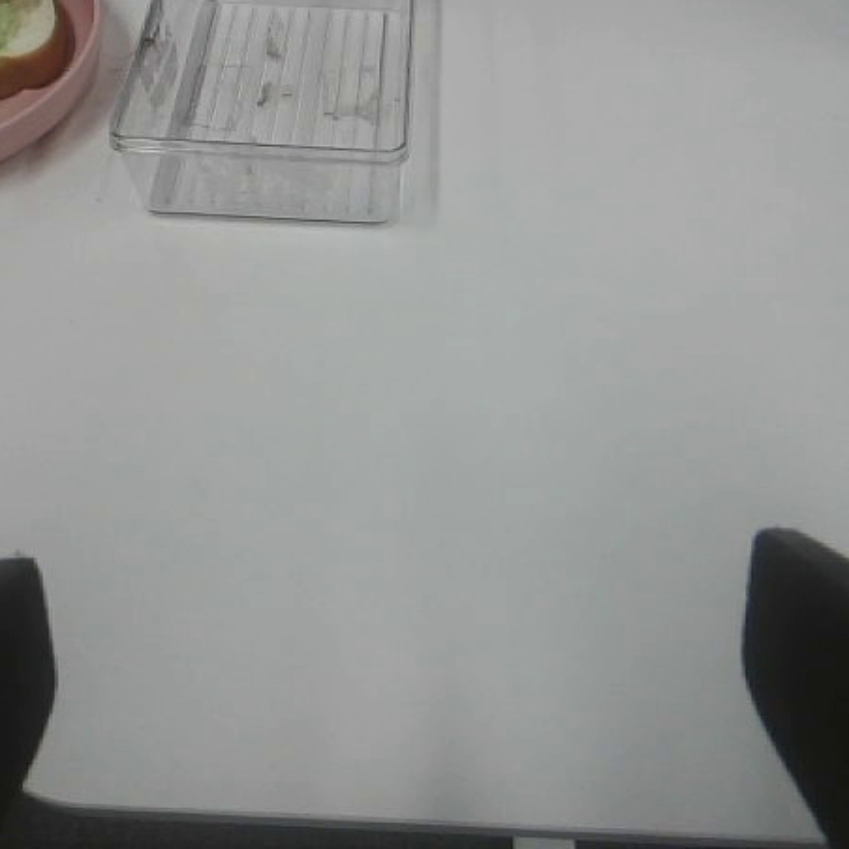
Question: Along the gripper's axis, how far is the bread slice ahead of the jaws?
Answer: Roughly 41.2 cm ahead of the tips.

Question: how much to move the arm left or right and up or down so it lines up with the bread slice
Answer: Go 17.0 cm left and 5.0 cm up.

